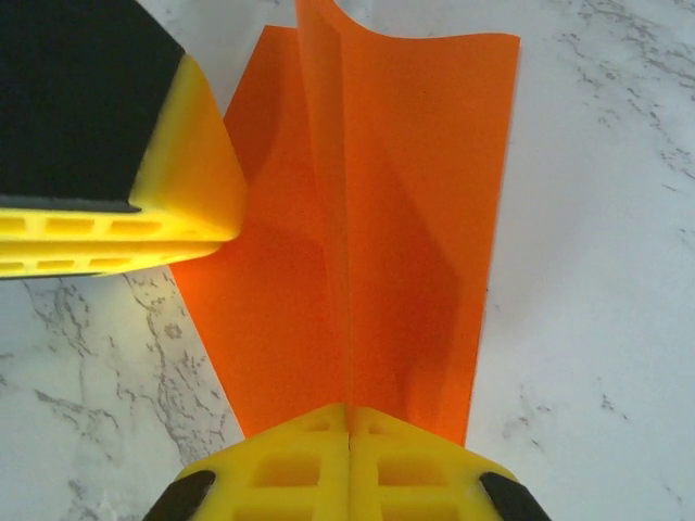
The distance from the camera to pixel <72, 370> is 12 cm.
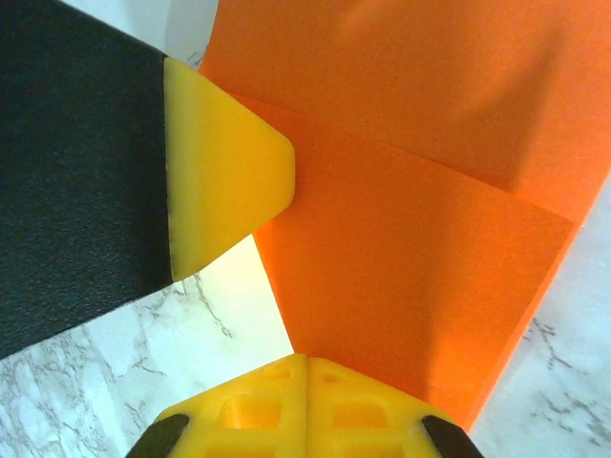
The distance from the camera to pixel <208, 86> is 6 cm.
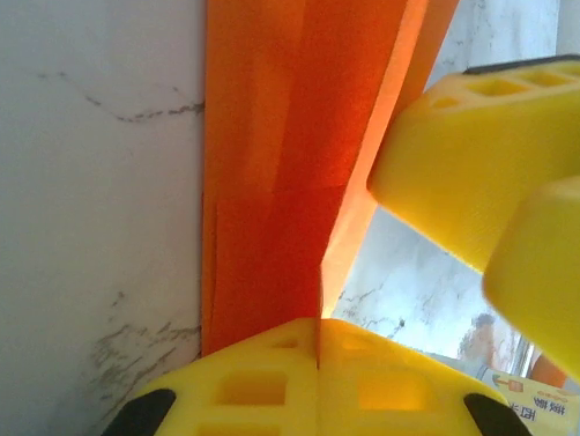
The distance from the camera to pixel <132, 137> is 6 cm.
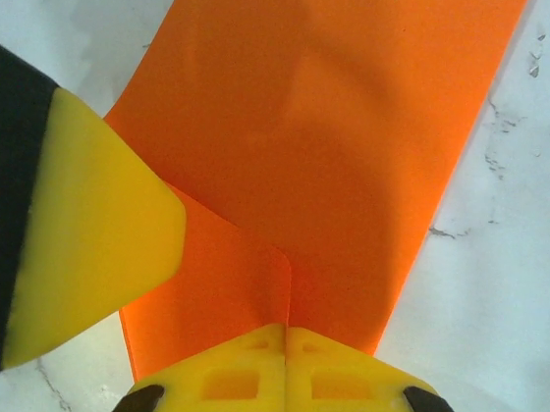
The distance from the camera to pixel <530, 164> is 9 cm.
